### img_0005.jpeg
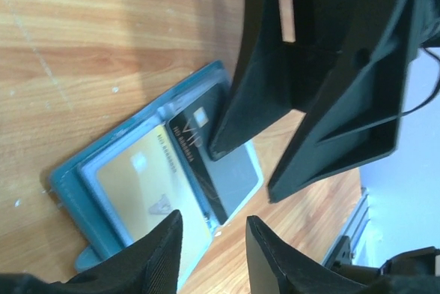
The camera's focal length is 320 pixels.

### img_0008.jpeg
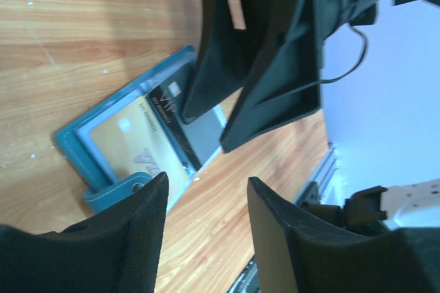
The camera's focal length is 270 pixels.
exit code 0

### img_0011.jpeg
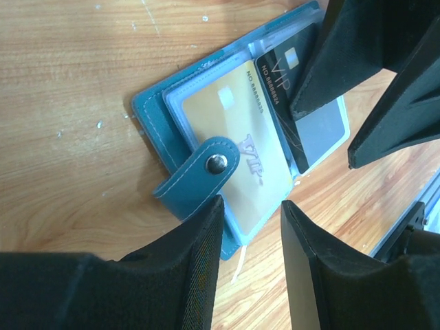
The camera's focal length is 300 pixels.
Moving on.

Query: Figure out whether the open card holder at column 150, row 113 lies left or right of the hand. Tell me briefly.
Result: The open card holder at column 150, row 113? left.
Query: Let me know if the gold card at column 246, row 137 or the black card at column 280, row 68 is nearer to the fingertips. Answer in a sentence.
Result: The gold card — that one's closer.
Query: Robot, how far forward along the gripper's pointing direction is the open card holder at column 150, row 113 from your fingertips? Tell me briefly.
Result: Approx. 1.8 centimetres.
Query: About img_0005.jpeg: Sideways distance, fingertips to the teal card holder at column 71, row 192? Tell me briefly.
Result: About 6.4 centimetres to the left.
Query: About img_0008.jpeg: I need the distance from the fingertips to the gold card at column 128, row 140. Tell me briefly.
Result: About 7.7 centimetres straight-line.
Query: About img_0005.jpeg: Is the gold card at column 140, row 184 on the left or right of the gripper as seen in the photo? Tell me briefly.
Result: Confirmed: left.
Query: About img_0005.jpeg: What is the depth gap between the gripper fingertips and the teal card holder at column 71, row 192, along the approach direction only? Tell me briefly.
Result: 0.6 centimetres more.
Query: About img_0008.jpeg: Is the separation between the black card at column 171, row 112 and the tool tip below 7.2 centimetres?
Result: no
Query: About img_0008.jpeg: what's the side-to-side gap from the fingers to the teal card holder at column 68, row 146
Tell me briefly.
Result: About 8.8 centimetres to the left, I think.
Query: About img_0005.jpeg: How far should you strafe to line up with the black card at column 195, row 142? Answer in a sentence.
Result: My estimate is 1.3 centimetres to the left.
